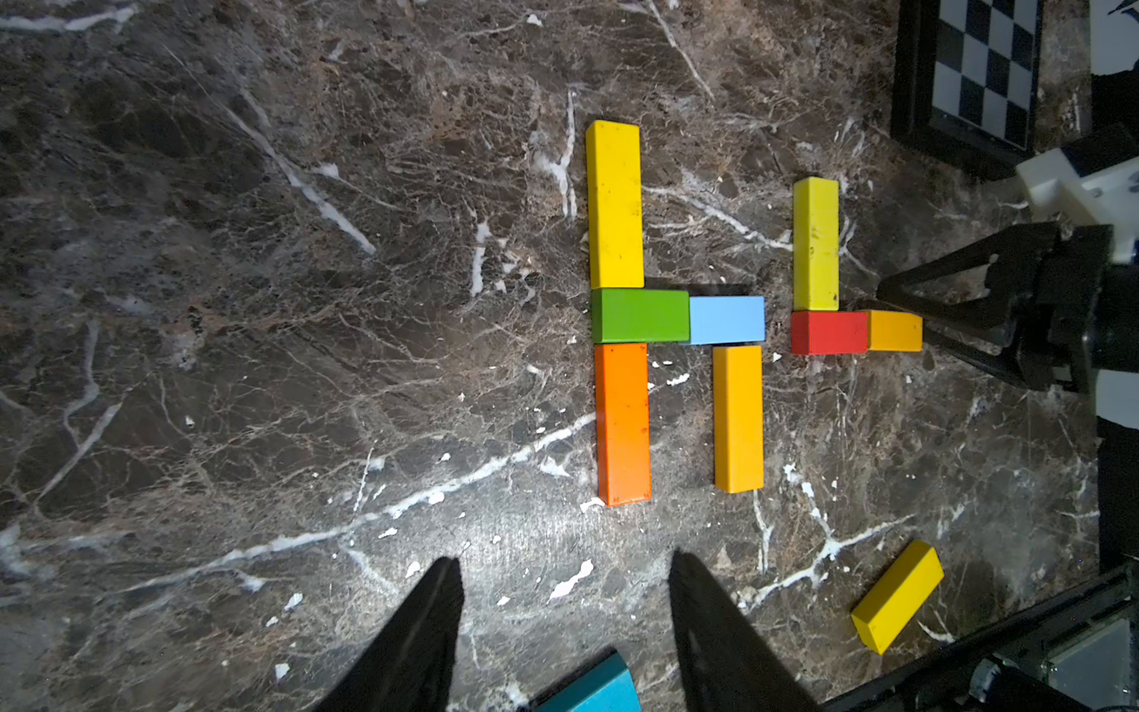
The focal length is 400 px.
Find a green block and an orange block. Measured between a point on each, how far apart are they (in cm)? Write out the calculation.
Green block: pixel (635, 315), depth ≈ 23.7 cm
Orange block: pixel (623, 359), depth ≈ 23.5 cm
Difference in the image plane ≈ 2.6 cm
Depth difference = 23.7 − 23.5 = 0.2 cm
Total distance = √(difference in the image plane² + depth difference²) = √(2.6² + 0.2²) = 2.6 cm
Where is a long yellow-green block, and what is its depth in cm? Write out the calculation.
Location: (816, 191)
Edges: (793, 244), (837, 244)
Span in the image = 837 − 793 = 44 px
Physical span ≈ 3.3 cm
Depth = focal length × physical span / span in the image = 400 × 3.3 / 44 = 30.0 cm
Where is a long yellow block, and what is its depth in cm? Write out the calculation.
Location: (915, 574)
Edges: (862, 639), (934, 550)
Span in the image = √((934 − 862)² + (639 − 550)²) = 114 px
Physical span ≈ 9.3 cm
Depth = focal length × physical span / span in the image = 400 × 9.3 / 114 = 32.6 cm
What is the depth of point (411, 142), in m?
0.210
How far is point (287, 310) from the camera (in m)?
0.192
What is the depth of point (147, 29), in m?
0.174
